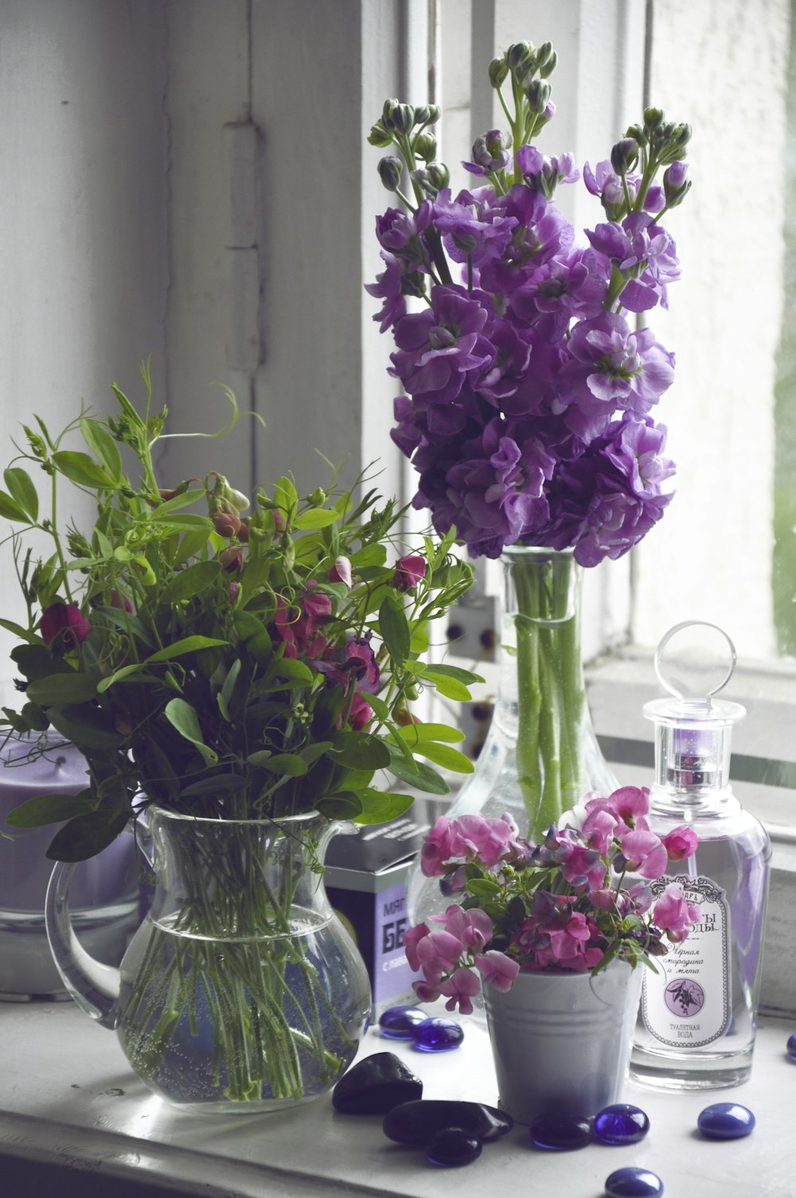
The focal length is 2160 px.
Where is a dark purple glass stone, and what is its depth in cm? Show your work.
Location: (441, 1118)
Edges: (384, 1122), (512, 1119)
Size in pixels = sqrt((512 - 384)^2 + (1122 - 1119)^2) = 128 px
Physical size ≈ 4.7 cm
Depth = focal length * physical size / size in pixels = 2160 * 4.7 / 128 = 79.3 cm
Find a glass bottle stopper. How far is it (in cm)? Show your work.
Location: (694, 705)
Edges: (691, 788), (696, 620)
Size in pixels = sqrt((696 - 691)^2 + (788 - 620)^2) = 168 px
Physical size ≈ 6.6 cm
Depth = focal length * physical size / size in pixels = 2160 * 6.6 / 168 = 84.9 cm
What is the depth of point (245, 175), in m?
1.076
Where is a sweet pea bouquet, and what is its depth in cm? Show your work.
Location: (548, 896)
Edges: (404, 939), (694, 851)
Size in pixels = sqrt((694 - 404)^2 + (939 - 851)^2) = 303 px
Physical size ≈ 11.1 cm
Depth = focal length * physical size / size in pixels = 2160 * 11.1 / 303 = 79.1 cm
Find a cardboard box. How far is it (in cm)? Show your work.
Location: (380, 895)
Edges: (376, 1017), (383, 826)
Size in pixels = sqrt((383 - 376)^2 + (1017 - 826)^2) = 191 px
Physical size ≈ 8.1 cm
Depth = focal length * physical size / size in pixels = 2160 * 8.1 / 191 = 91.6 cm
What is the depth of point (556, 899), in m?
0.778
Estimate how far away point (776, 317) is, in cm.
99.5
